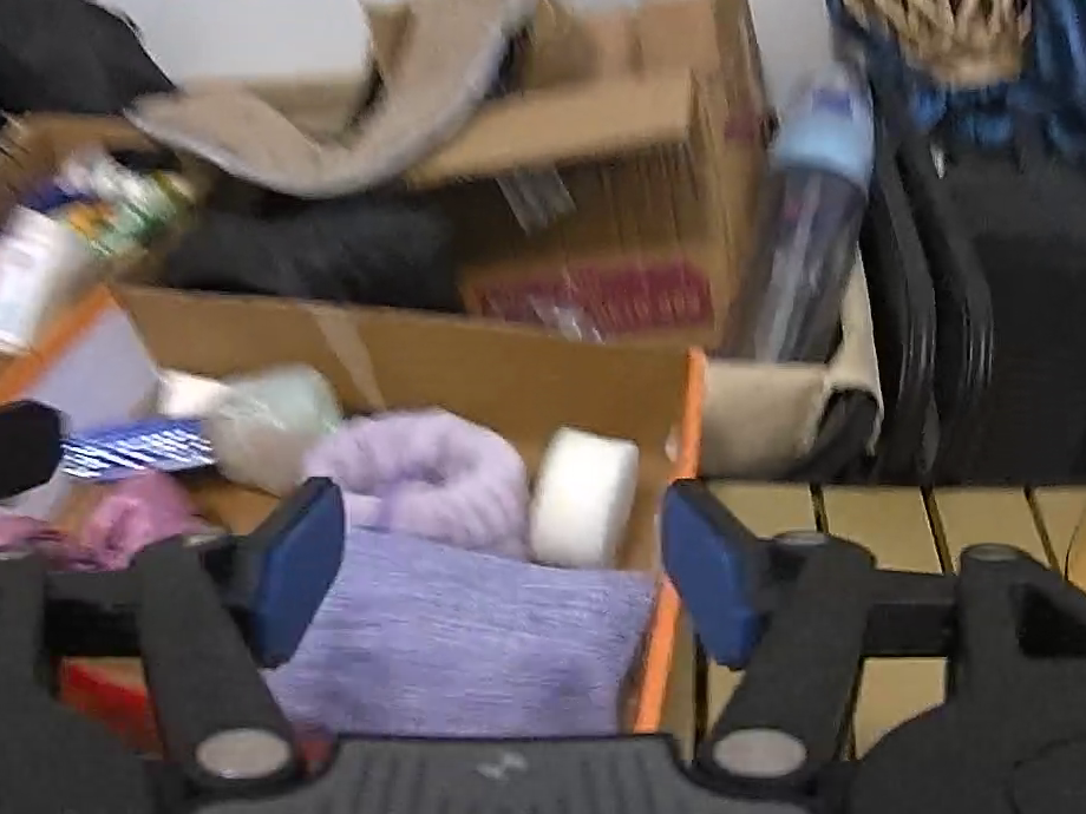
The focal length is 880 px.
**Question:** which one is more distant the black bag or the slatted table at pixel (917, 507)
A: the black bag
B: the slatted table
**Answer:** A

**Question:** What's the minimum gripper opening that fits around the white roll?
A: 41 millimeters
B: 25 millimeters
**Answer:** A

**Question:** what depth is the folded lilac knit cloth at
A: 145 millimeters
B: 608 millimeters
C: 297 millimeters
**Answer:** C

